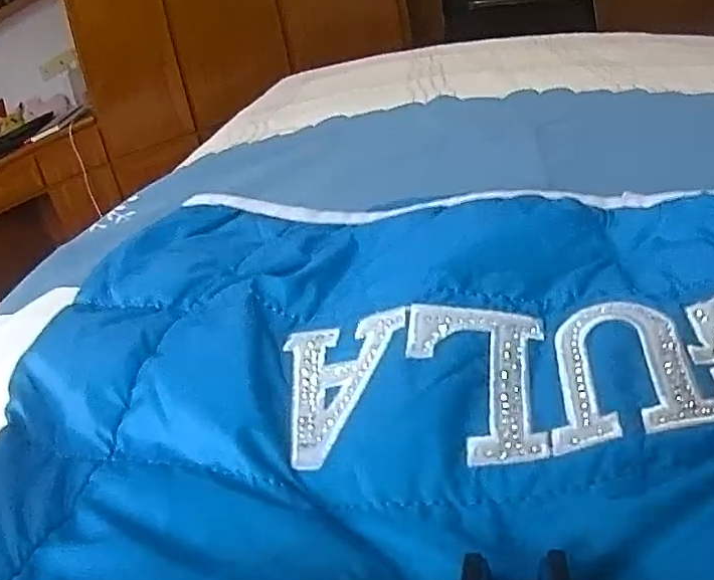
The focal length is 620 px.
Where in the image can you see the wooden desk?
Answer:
(7,189)
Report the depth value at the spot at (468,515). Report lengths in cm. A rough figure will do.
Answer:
Roughly 12 cm
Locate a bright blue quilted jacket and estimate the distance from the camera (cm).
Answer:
(188,531), 13 cm
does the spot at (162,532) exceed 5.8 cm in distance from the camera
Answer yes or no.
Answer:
Yes
